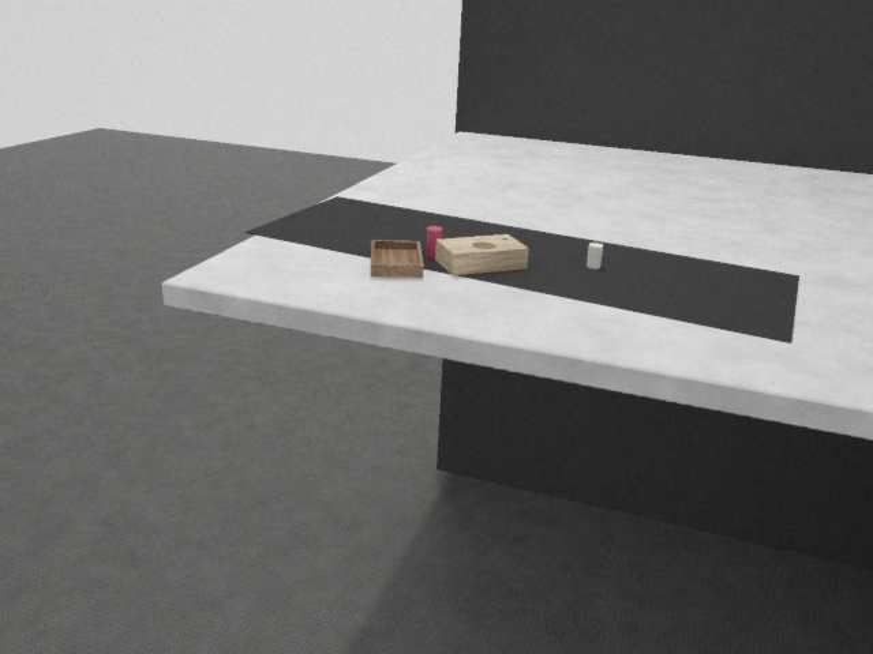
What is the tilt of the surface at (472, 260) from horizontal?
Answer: 90 deg
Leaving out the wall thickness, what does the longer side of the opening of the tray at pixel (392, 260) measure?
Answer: 83 mm
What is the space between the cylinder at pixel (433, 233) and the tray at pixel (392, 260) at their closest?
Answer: 7 mm
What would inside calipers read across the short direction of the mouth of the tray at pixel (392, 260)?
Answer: 51 mm
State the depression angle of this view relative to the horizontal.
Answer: 24 deg
